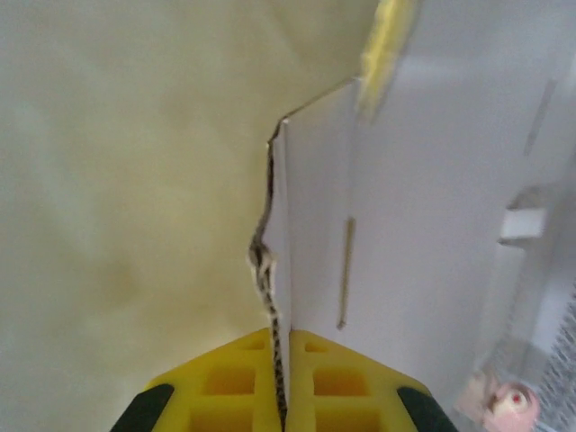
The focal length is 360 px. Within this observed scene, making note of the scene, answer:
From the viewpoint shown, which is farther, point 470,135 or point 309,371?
point 470,135

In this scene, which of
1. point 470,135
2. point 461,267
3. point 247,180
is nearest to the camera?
point 247,180

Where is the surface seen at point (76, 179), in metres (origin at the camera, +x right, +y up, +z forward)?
(-0.038, 0.007, 0.064)

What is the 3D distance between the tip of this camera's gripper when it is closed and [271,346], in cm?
1.5

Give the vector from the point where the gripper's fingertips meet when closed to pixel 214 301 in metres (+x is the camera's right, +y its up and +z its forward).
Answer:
(-0.019, 0.012, 0.002)

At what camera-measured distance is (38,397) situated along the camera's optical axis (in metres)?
0.071

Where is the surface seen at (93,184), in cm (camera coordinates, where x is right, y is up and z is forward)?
(-3.6, 0.6, 6.6)

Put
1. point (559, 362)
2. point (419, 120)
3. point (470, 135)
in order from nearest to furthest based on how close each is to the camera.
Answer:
point (419, 120), point (470, 135), point (559, 362)

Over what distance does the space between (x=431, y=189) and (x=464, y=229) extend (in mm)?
68

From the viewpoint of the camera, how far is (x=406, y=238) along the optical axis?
0.173 m

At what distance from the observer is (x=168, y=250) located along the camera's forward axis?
0.268 feet

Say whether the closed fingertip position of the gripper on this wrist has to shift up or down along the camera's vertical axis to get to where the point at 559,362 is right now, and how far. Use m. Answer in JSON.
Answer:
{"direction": "down", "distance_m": 0.203}

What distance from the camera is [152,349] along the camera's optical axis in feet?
0.285

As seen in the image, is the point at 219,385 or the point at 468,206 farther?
the point at 468,206

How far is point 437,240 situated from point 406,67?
0.357 feet

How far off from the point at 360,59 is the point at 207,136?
0.187 feet

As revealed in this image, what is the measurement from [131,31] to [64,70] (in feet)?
0.045

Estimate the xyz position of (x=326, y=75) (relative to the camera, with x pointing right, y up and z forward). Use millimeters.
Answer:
(12, 40, 98)

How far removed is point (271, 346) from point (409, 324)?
154mm

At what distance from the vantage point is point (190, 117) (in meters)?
0.076

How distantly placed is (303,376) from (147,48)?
0.225ft

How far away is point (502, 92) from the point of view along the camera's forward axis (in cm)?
20.1

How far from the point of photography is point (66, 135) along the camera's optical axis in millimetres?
61

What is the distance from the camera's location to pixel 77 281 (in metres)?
0.070

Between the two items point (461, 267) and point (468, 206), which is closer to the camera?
point (468, 206)

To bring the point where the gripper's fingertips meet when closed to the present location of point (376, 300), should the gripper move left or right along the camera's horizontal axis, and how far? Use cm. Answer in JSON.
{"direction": "right", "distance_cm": 4.5}

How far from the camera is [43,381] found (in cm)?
7.1
